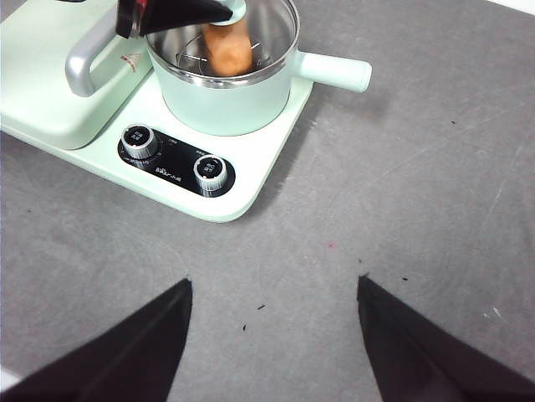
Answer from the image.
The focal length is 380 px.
[request] Is the steamer seen at (226, 92) rightward of where the gripper currently is?
[1] Yes
[2] No
[reply] 2
[request] In the left-right direction, how far is the orange-brown potato seen at (227, 49) from the fingers?
[1] right 47 millimeters
[2] left 47 millimeters
[reply] 2
[request] How deep is the orange-brown potato seen at (227, 49) relative to the fingertips, in the gripper's pointing direction?
[1] 204 millimeters
[2] 310 millimeters
[3] 471 millimeters
[reply] 2
[request] Going by the picture from the wrist, should the gripper shift up or shift down to point at the orange-brown potato seen at (227, 49)?
[1] down
[2] up
[reply] 2
[request] how about the steamer seen at (226, 92), up or down from the tool axis in the gripper cam?
[1] up
[2] down
[reply] 1
[request] How far does the arm still need to advance before the fingertips are even with the steamer seen at (226, 92)?
[1] 273 millimeters
[2] 1304 millimeters
[3] 2851 millimeters
[4] 596 millimeters
[reply] 1
